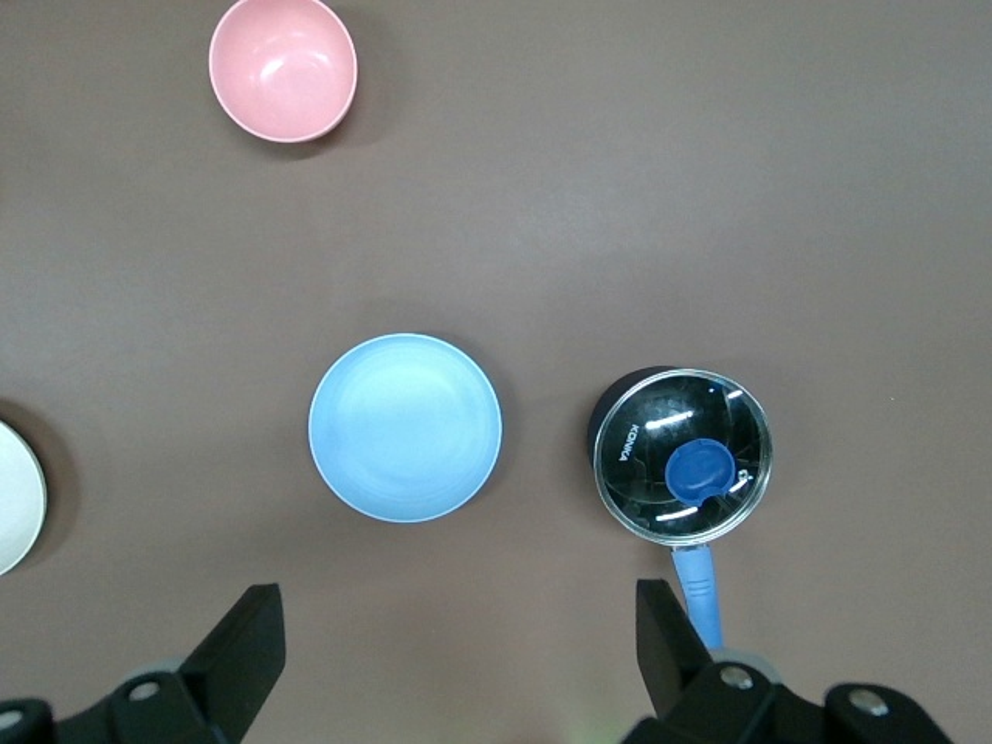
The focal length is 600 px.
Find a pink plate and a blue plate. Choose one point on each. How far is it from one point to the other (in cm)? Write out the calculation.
Pink plate: at (284, 65), depth ≈ 59.9 cm
Blue plate: at (405, 411), depth ≈ 64.2 cm
Gap across the image ≈ 36.9 cm
Depth gap = 64.2 - 59.9 = 4.3 cm
Distance = √(gap across the image² + depth gap²) = √(36.9² + 4.3²) = 37.1 cm
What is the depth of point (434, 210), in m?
0.622
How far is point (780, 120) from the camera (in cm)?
61.3
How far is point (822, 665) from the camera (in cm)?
68.5
